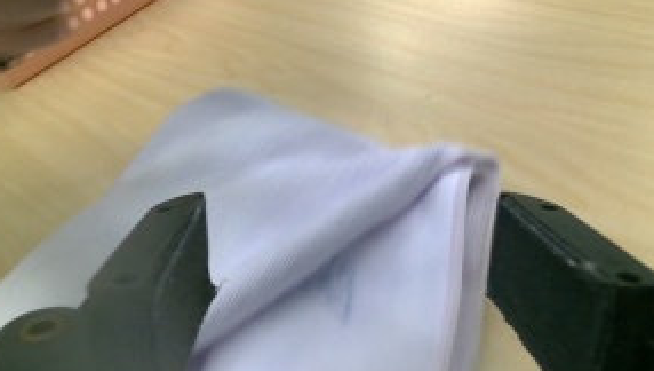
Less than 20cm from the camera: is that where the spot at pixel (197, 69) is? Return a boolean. False
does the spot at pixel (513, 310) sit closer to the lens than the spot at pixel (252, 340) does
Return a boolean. True
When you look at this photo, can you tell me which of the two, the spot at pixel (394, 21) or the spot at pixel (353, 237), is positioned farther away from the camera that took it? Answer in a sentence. The spot at pixel (394, 21) is more distant.
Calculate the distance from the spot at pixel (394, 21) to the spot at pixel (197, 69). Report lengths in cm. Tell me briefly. Best guess: 15.1cm.
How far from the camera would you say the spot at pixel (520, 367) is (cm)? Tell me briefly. Close to 19.1cm.
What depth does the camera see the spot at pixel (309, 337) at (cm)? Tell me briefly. 19.7cm, roughly.
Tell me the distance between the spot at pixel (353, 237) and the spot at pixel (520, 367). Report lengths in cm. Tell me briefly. Close to 8.3cm.
